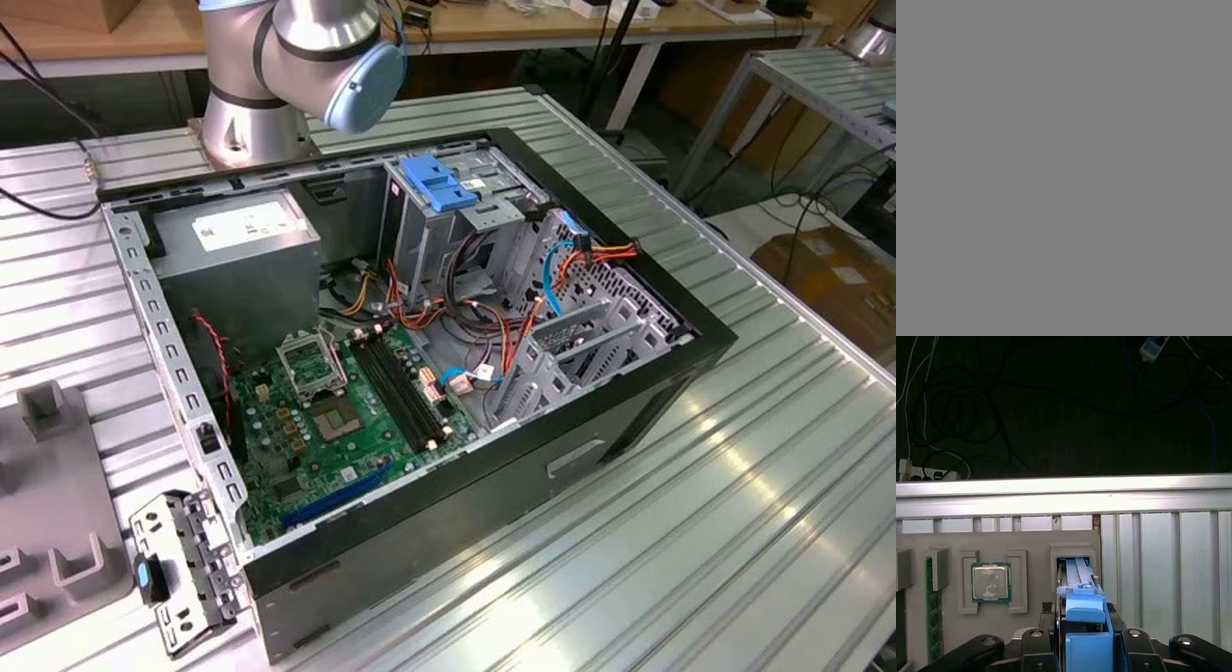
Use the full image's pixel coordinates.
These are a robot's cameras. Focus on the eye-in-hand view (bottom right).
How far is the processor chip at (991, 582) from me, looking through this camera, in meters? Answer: Roughly 0.255 meters.
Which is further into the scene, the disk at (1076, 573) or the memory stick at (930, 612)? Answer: The memory stick.
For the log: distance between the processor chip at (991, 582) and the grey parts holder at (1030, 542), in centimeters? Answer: Roughly 5.2 centimeters.
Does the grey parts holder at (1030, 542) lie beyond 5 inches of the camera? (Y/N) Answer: Y.
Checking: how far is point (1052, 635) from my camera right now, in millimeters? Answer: Roughly 113 millimeters.
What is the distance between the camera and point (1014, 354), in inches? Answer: Roughly 43.9 inches.
